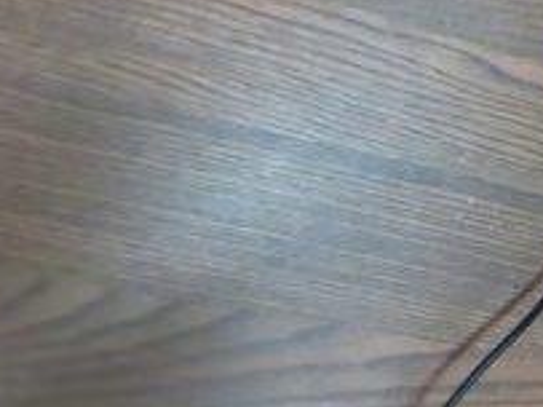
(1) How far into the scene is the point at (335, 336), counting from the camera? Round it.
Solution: 46 centimeters
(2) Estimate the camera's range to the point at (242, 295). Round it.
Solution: 45 centimeters
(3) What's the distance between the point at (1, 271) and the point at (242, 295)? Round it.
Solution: 11 centimeters
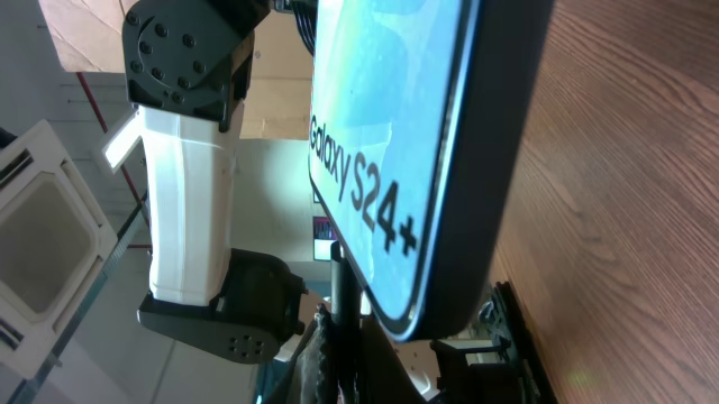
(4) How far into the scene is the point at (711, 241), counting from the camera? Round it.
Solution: 26 centimeters
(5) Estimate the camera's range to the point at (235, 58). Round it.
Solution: 21 centimeters
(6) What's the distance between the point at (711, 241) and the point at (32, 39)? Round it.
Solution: 384 centimeters
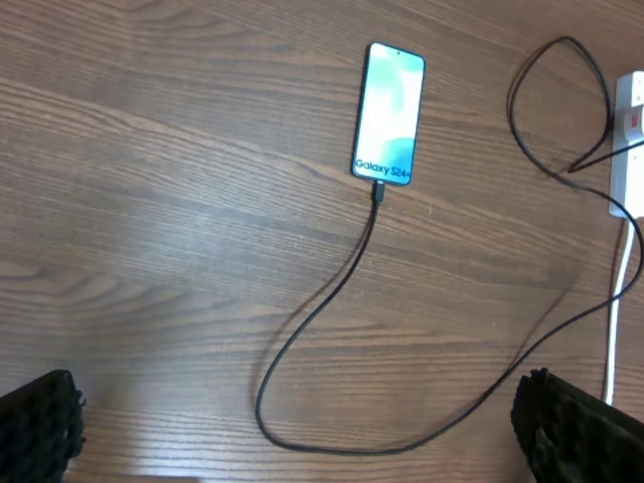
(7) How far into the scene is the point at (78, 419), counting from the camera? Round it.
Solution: 10 centimeters
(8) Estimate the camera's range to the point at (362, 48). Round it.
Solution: 50 centimeters
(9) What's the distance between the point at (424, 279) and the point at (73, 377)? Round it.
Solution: 39 centimeters
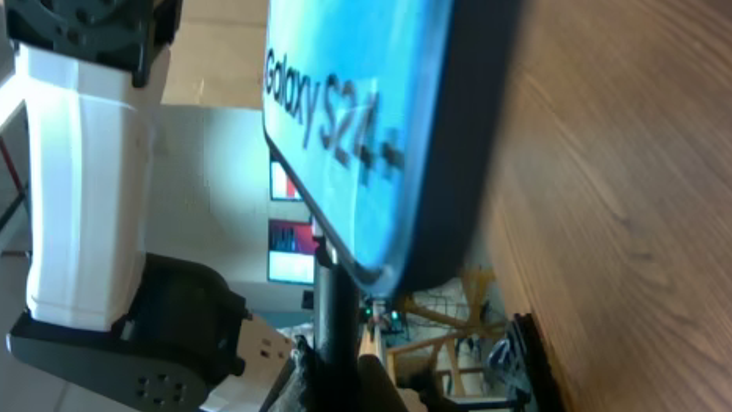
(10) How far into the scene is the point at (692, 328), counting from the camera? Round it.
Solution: 34 centimeters
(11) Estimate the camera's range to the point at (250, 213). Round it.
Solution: 361 centimeters
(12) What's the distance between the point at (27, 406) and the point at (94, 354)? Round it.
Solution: 421 centimeters
